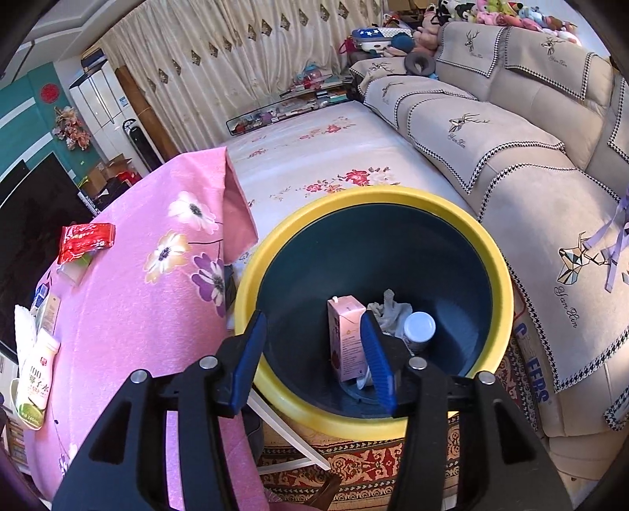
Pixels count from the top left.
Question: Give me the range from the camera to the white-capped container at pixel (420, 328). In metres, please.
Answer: 0.305 metres

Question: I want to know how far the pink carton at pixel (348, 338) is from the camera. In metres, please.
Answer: 0.313 metres

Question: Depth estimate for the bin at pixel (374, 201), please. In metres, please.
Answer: 0.251 metres

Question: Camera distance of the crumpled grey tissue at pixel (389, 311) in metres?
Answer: 0.356 metres

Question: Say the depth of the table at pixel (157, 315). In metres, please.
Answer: 0.165 metres

